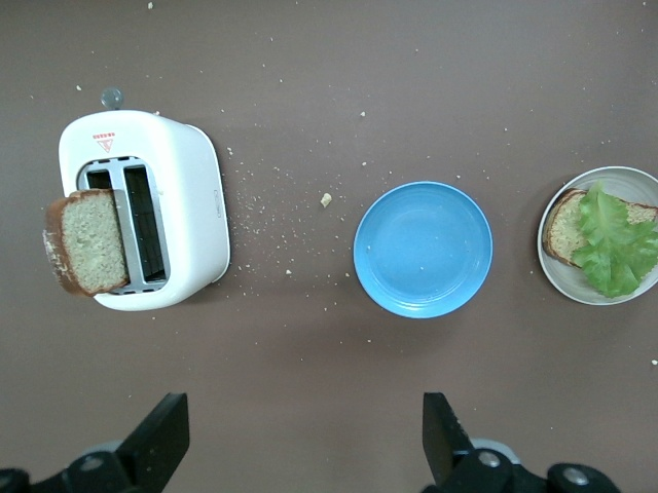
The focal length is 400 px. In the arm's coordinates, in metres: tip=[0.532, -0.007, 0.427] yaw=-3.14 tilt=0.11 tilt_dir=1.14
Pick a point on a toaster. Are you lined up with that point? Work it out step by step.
Toaster: at (190, 205)
Spot straight below the gripper: (338, 239)
Offset right in the picture ≈ -0.163 m
Offset up in the picture ≈ 0.062 m
Picture right, in the arm's axes = (cos(yaw), sin(yaw)) = (cos(-3.14), sin(-3.14)) = (-1.000, -0.002)
Picture up, in the arm's axes = (-sin(yaw), cos(yaw)) = (0.002, -1.000)
Move = offset right × picture right + offset up × picture up = -0.163 × (-1.000, -0.002) + 0.062 × (0.002, -1.000) = (0.163, -0.062) m
Target = tip + move = (0.532, -0.007) + (0.163, -0.062) = (0.695, -0.069) m
Length of the move = √(0.163² + (-0.062)²) = 0.174 m
Lined up (within 0.02 m)? 0.174 ≥ 0.02, so no
